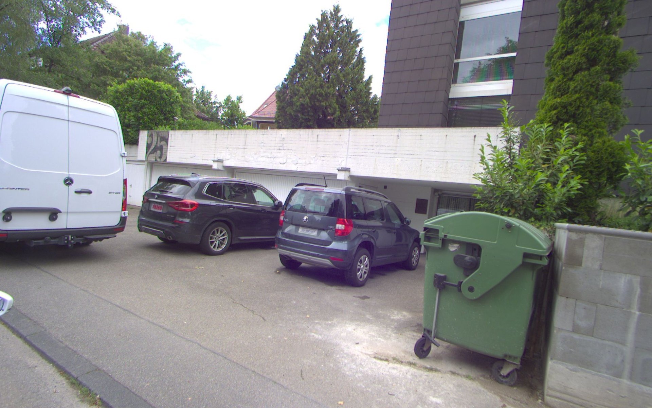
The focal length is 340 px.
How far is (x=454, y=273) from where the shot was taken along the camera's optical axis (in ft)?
10.2

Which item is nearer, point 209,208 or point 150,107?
point 209,208

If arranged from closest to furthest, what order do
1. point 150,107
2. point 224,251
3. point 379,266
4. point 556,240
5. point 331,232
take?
point 556,240 < point 331,232 < point 379,266 < point 224,251 < point 150,107

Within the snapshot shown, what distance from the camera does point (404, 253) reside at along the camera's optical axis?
24.6 feet

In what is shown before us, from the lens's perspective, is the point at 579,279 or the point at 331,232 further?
the point at 331,232

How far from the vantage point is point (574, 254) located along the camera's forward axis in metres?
2.64

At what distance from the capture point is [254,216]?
26.2ft

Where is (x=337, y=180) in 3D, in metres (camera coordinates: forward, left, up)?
(10.62, -0.33, 1.00)

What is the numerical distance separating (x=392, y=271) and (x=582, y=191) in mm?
4131

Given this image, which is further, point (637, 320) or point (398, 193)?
point (398, 193)

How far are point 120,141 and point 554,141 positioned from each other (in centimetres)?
682

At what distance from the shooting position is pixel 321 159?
10.3m

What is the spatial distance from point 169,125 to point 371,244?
13.9m

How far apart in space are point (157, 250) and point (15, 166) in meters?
2.85

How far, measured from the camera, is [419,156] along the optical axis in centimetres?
875

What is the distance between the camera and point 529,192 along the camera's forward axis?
13.1ft

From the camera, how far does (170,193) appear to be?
6.76 m

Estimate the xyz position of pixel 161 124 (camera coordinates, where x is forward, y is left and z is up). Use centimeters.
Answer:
(1586, 784, 401)

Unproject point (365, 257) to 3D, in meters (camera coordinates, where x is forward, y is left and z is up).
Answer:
(5.91, -0.67, -0.75)

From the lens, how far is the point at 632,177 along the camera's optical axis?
3601 millimetres

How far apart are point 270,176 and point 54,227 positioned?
295 inches

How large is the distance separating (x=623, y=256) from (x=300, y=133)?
365 inches

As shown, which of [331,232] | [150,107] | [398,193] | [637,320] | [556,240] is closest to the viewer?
[637,320]
